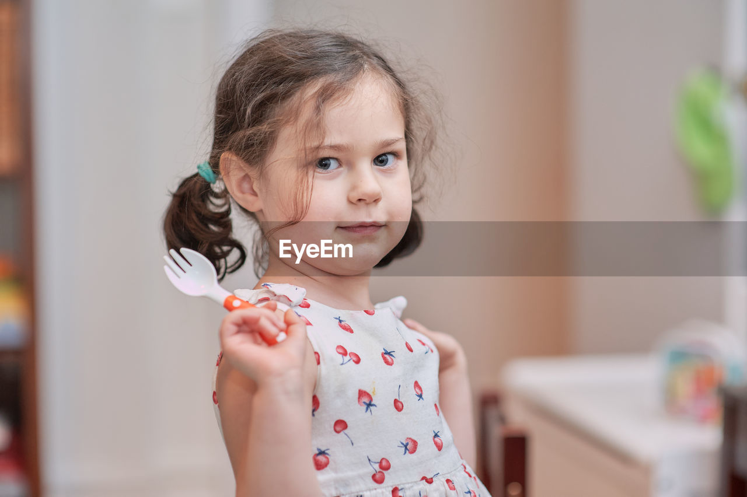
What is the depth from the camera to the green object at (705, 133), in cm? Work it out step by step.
Opposite edges: (701, 70), (714, 215)
Physical size across the line of sight ≈ 31.0 cm
Size in the image = √((714 - 701)² + (215 - 70)²) = 146 px
Focal length ≈ 1730 px
Depth = focal length × physical size / size in the image = 1730 × 31.0 / 146 = 367.3 cm
